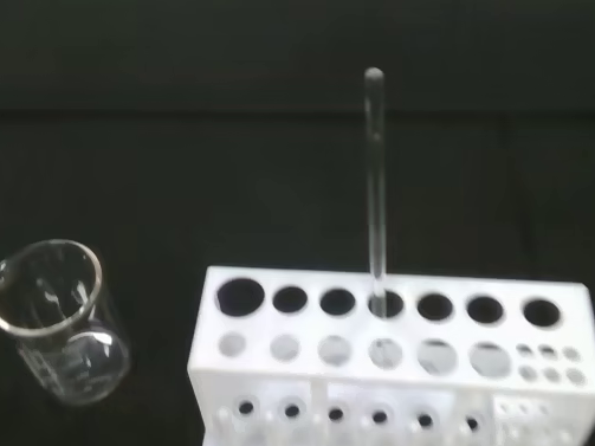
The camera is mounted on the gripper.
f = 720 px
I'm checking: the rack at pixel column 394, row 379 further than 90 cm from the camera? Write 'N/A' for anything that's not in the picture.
no

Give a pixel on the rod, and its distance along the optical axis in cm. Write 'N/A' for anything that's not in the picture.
column 376, row 175, 36.1 cm

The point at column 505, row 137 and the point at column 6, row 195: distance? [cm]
43.6

